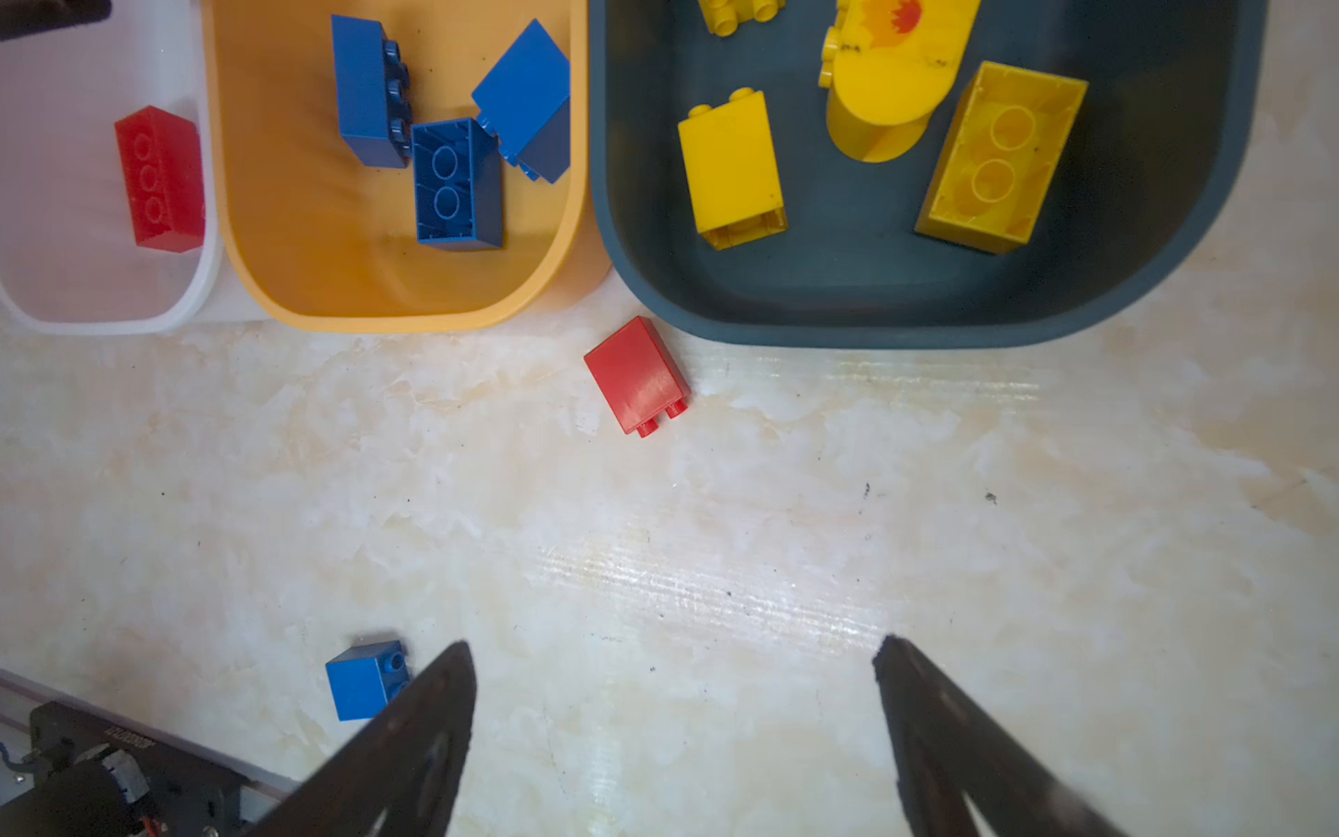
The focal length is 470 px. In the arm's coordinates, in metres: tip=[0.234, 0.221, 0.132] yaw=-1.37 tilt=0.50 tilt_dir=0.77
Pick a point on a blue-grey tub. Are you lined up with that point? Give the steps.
Blue-grey tub: pixel (869, 290)
Going straight down, the gripper lands at: (746, 507)
Error right in the image ≈ 0.048 m
Error up in the image ≈ 0.087 m
Image right, in the arm's axes = (cos(yaw), sin(yaw)) = (cos(-1.37), sin(-1.37)) = (0.199, -0.980)
Image up, in the arm's axes = (-sin(yaw), cos(yaw)) = (0.980, 0.199)
Move = error right * image right + error up * image up = 0.048 * (0.199, -0.980) + 0.087 * (0.980, 0.199) = (0.095, -0.030) m
Target = tip + move = (0.234, 0.221) + (0.095, -0.030) = (0.329, 0.191) m
Length of the move = sqrt(0.095^2 + (-0.030)^2) = 0.100 m
Lined up (within 0.02 m)? 0.100 >= 0.02, so no
